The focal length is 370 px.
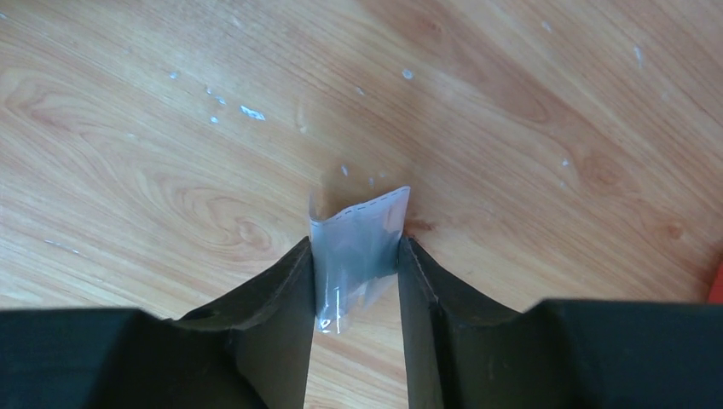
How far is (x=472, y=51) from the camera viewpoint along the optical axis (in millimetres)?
116

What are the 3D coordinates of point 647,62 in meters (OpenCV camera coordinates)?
(0.095, -0.046, 0.119)

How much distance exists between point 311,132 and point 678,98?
0.127m

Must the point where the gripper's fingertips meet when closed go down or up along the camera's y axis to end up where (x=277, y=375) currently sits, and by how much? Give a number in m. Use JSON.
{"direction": "down", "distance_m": 0.018}

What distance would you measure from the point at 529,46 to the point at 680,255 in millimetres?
121

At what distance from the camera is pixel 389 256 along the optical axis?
5.73 inches

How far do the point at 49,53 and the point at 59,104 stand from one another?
0.054ft

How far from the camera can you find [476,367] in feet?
0.174

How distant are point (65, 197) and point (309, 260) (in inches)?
3.94

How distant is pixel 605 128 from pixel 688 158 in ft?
0.123

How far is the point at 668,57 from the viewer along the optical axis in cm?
11.8

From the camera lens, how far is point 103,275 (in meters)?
0.158

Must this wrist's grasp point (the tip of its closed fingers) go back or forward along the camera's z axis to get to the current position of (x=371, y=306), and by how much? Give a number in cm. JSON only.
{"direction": "forward", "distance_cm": 2.1}

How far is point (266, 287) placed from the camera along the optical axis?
92mm

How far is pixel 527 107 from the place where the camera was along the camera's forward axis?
125 mm

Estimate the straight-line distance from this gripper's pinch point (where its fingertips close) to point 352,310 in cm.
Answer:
2.9

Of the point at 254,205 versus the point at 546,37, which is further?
the point at 254,205

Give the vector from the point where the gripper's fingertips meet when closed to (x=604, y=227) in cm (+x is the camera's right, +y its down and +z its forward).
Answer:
(10.8, -0.7, 0.1)

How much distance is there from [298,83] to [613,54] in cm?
10.2

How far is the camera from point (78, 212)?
5.61 inches

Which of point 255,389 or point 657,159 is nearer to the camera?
point 255,389

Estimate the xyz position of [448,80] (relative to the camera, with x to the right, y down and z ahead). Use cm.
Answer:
(3.0, -4.0, 12.1)

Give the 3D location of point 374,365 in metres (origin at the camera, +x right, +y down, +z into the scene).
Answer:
(0.009, 0.085, 0.191)

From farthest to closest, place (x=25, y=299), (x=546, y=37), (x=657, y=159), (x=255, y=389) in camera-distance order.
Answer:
1. (x=25, y=299)
2. (x=657, y=159)
3. (x=546, y=37)
4. (x=255, y=389)

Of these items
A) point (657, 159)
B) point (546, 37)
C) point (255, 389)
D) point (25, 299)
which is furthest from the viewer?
point (25, 299)

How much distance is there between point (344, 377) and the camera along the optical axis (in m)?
0.195

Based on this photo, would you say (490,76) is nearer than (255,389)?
No
